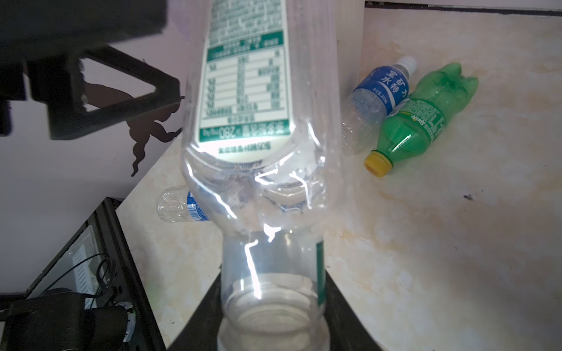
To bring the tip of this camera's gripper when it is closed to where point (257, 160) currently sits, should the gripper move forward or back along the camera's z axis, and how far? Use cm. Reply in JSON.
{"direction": "back", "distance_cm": 3.5}

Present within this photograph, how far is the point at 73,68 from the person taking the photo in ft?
0.396

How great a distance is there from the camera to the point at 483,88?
0.276 m

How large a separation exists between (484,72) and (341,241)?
1.011ft

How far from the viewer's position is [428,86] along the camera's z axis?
24.8cm

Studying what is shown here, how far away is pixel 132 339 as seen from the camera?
0.309 metres

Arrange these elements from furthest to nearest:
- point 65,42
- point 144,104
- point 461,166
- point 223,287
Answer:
point 461,166, point 144,104, point 223,287, point 65,42

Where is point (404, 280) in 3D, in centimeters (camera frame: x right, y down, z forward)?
(15.0, 12.2, 22.3)

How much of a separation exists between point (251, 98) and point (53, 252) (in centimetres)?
73.5

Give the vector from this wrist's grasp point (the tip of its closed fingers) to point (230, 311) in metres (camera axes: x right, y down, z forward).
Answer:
(-0.013, -0.004, -0.027)

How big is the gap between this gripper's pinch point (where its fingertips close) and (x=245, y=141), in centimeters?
6.8

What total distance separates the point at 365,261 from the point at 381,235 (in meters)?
0.037

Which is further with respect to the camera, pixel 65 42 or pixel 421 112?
pixel 421 112

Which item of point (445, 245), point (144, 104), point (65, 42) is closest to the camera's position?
point (65, 42)

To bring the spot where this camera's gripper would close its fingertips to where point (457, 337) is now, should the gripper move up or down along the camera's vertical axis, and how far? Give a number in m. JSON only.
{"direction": "down", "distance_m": 0.105}

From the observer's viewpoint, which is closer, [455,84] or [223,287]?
[223,287]

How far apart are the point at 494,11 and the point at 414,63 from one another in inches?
7.44

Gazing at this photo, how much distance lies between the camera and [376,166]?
249 millimetres

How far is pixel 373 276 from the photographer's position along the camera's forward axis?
0.773ft

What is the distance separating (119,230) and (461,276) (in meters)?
0.598

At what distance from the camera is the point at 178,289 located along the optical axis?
32.8cm

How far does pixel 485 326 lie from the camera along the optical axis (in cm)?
18.8

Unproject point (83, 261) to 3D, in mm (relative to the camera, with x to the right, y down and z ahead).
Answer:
(-421, 199, 439)

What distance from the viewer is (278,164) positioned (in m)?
0.061

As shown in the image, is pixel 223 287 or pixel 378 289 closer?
pixel 223 287

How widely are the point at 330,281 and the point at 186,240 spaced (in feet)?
1.137

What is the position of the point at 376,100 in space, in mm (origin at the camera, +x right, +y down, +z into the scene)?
(142, -85, 268)
